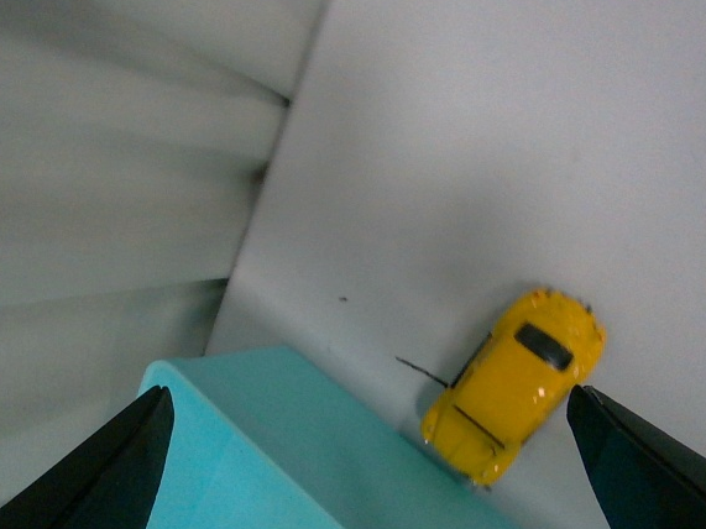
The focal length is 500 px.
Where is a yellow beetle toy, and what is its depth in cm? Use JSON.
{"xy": [514, 383], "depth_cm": 21.7}
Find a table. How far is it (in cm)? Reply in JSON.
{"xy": [480, 130], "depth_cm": 25.9}
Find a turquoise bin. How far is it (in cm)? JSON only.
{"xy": [294, 476], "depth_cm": 20.8}
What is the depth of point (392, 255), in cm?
28.9
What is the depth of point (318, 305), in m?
0.318
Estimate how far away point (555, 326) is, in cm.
21.9
